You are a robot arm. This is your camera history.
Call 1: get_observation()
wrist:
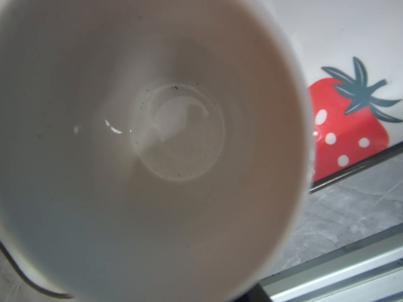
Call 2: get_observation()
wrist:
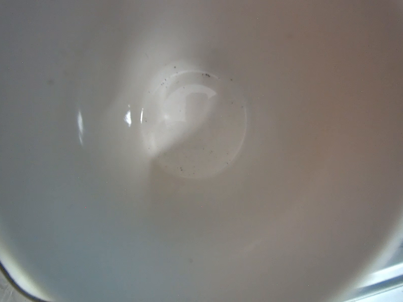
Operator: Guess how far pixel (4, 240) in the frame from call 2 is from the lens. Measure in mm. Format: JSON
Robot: {"answer_mm": 39}
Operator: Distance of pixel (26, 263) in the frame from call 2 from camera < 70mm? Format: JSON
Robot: {"answer": true}
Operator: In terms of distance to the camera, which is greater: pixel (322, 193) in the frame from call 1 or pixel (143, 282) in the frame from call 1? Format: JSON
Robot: {"answer": "pixel (322, 193) in the frame from call 1"}
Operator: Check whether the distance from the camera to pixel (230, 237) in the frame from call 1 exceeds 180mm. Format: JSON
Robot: {"answer": false}
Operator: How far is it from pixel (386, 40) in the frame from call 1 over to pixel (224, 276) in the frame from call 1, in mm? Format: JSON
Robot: {"answer_mm": 159}
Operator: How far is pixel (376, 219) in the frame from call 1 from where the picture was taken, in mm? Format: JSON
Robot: {"answer_mm": 143}
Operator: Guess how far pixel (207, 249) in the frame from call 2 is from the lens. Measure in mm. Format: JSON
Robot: {"answer_mm": 69}
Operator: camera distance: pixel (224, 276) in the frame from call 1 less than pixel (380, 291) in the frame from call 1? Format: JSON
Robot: {"answer": true}
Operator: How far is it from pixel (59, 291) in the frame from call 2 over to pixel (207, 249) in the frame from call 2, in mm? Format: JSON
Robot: {"answer_mm": 48}
